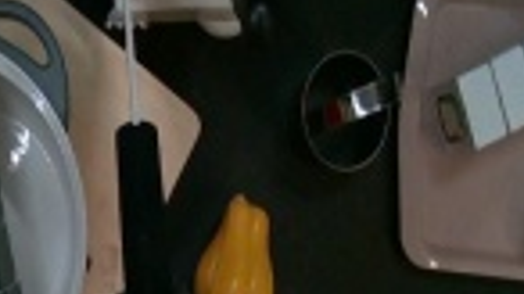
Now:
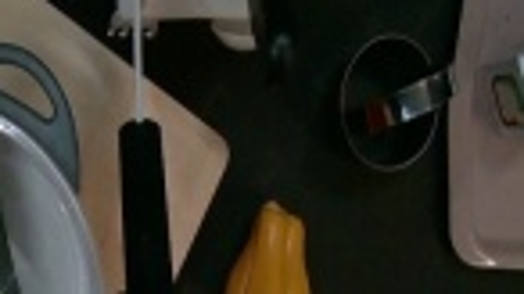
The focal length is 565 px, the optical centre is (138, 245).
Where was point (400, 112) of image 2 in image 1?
[353, 108]
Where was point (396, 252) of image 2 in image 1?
[352, 251]
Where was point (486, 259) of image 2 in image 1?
[432, 263]
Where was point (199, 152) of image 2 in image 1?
[174, 124]
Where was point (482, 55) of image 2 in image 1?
[428, 78]
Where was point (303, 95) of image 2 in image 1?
[270, 103]
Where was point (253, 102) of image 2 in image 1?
[225, 106]
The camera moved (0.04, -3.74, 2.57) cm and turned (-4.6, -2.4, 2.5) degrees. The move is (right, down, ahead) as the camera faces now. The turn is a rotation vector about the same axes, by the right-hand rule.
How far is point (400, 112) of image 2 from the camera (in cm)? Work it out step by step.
In image 1: (353, 108)
Lens distortion: small, but non-square pixels can throw off triangulation
Depth ≈ 27.2 cm
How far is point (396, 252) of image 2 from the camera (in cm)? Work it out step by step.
In image 1: (352, 251)
Lens distortion: small
Without the rotation = (352, 251) rotated by (4.6, 2.4, -2.5) degrees = (379, 195)
Disparity in y = 195 − 252 = -57 px
Pixels from centre = 195 − 245 = -50 px
Depth = (focal length × move down − pixels from centre × move ahead) ÷ disparity = (565 × (-3.74) − (-50) × 2.57) ÷ (-57) = (-2113.1 − (-128.5)) ÷ (-57) = -1984.6 ÷ (-57) = 34.8 cm
